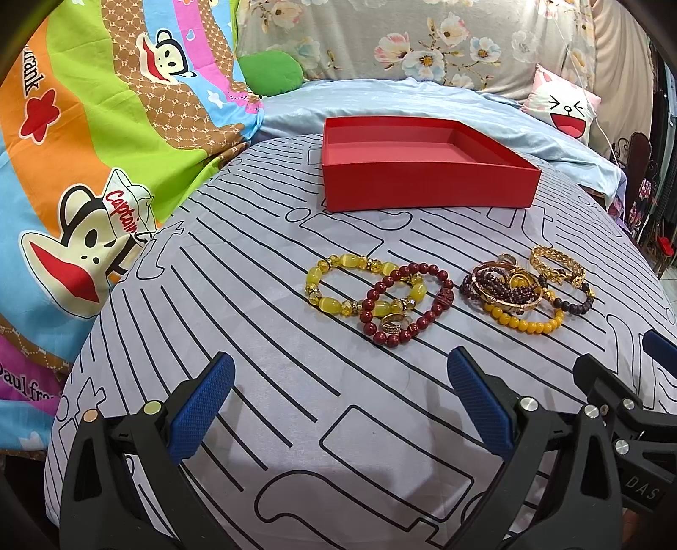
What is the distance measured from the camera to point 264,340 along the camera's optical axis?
0.501ft

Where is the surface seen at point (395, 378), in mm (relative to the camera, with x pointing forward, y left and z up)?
(131, -31, -56)

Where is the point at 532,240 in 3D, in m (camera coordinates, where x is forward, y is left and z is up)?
(0.204, -0.191, 0.034)

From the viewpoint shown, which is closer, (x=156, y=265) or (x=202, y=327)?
(x=202, y=327)

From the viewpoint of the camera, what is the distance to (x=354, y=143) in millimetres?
405

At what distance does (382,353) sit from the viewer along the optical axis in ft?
0.467

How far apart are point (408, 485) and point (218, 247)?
230mm

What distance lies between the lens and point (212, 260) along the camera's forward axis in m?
0.209

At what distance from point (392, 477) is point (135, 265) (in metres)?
0.285

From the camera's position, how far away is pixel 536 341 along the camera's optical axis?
0.133m

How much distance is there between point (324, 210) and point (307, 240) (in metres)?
0.050

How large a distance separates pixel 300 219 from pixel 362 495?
0.738ft

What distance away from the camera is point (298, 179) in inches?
12.22

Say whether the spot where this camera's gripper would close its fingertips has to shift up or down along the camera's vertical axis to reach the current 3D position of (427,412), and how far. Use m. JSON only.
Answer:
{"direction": "down", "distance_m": 0.035}

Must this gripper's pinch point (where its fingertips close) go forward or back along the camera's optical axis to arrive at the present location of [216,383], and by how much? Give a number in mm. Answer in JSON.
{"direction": "back", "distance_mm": 33}

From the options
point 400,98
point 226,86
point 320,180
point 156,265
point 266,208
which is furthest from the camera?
point 400,98

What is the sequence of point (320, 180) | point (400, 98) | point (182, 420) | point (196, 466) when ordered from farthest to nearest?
point (400, 98)
point (320, 180)
point (196, 466)
point (182, 420)

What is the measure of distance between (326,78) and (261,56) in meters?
0.359

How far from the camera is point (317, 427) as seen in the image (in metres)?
0.114

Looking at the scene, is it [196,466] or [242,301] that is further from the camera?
[242,301]

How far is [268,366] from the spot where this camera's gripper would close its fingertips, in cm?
4.5

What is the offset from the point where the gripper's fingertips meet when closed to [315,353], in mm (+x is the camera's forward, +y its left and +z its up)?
(15, 13, -10)

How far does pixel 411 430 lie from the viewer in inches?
4.27

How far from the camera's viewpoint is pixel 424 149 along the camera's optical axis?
379 mm

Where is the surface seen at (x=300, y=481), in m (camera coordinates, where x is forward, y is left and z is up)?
(0.093, 0.018, -0.097)

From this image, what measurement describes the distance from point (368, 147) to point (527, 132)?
0.489 metres

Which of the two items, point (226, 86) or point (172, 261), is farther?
point (226, 86)
